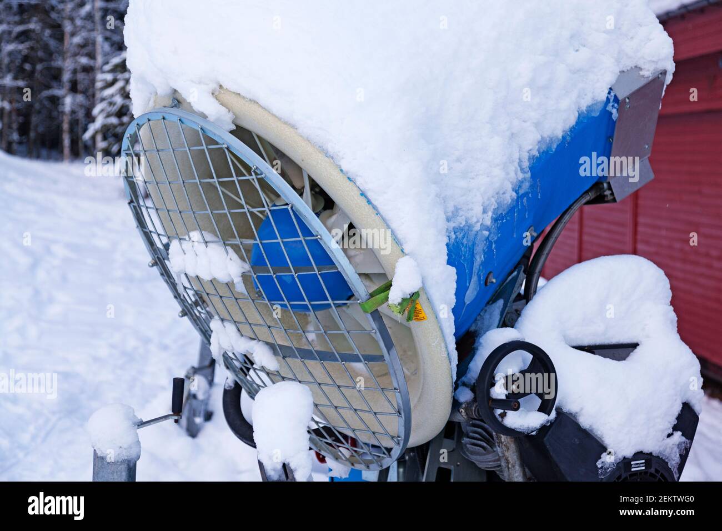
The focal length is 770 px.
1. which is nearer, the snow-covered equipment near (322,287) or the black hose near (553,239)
The snow-covered equipment
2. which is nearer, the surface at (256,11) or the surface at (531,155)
The surface at (256,11)
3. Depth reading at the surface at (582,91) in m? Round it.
1.7 meters
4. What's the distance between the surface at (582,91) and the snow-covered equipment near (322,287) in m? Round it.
0.7 meters
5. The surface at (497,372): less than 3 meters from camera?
Yes
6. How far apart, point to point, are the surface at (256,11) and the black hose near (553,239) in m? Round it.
0.9 meters
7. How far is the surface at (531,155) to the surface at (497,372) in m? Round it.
0.5 meters
